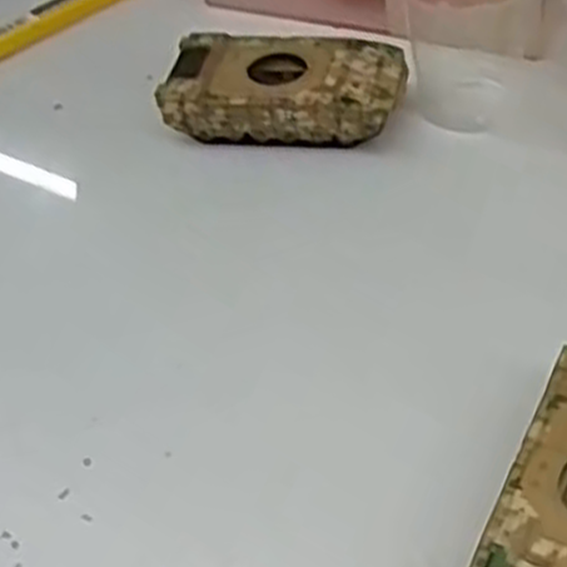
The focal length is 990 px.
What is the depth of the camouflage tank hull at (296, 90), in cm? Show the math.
Endpoints: (157, 85), (402, 95)
Real span ≈ 10.2 cm
Span in pixels = √((402 − 157)² + (95 − 85)²) = 245 px
Depth = focal length × real span / span in pixels = 990 × 10.2 / 245 = 41.2 cm
